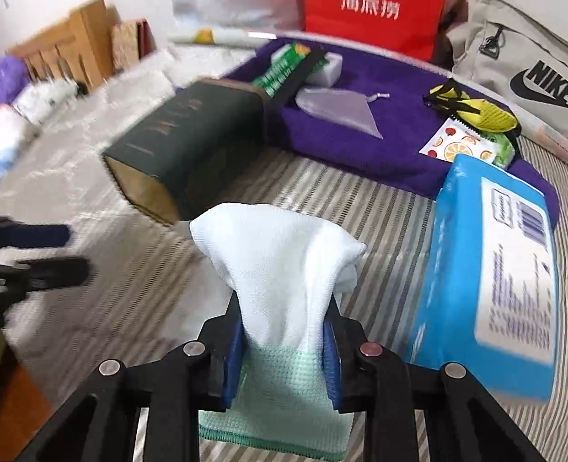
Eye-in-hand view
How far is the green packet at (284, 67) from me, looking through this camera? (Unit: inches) Depth: 11.3 in.
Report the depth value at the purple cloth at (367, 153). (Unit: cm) Roughly 21.0 cm.
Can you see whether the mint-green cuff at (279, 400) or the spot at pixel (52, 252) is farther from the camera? That would be the spot at pixel (52, 252).
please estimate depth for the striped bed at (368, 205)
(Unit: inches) Maybe 8.5 in.
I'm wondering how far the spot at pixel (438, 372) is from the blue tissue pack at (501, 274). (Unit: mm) Approximately 86 mm.
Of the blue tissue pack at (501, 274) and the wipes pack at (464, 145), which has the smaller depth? The blue tissue pack, I think.
